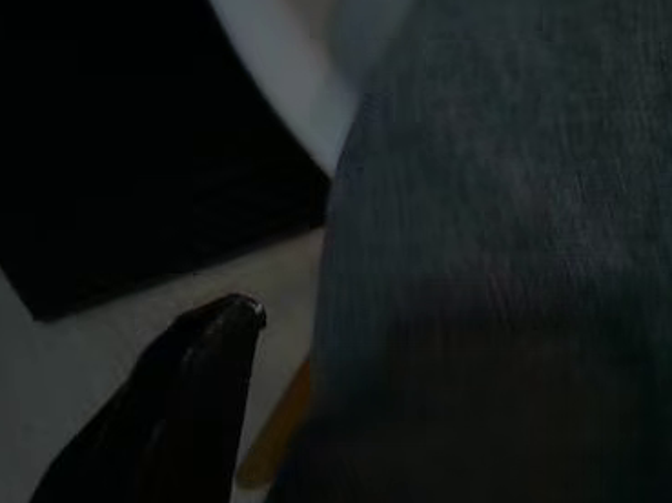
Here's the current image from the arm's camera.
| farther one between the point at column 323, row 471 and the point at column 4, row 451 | The point at column 4, row 451 |
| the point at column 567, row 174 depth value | 12.2 centimeters |
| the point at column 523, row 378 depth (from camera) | 11.6 centimeters |
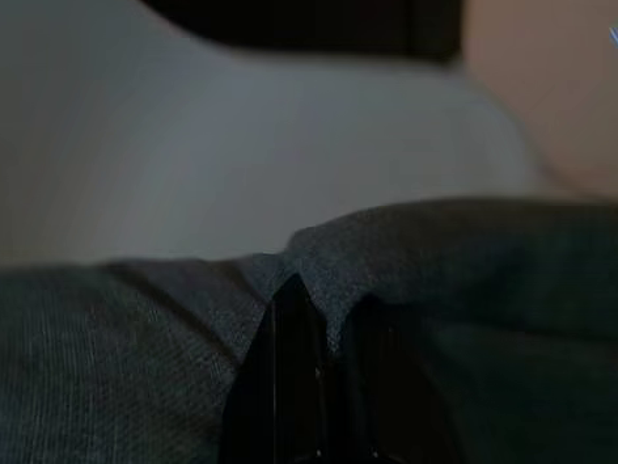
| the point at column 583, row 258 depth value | 11.5 centimeters |
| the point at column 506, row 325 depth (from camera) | 11.5 centimeters |
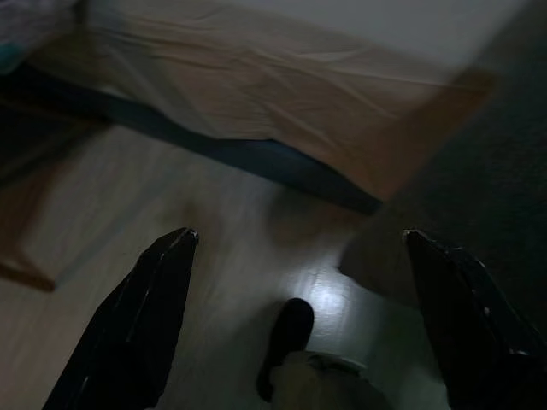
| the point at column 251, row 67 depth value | 33.8 centimeters |
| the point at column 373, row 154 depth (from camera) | 38.5 centimeters |
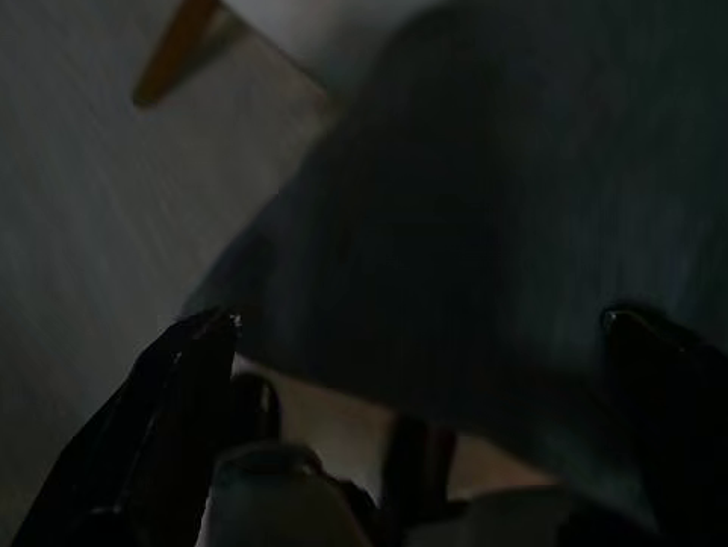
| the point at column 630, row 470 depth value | 10.0 centimeters |
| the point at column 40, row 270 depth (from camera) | 57.6 centimeters |
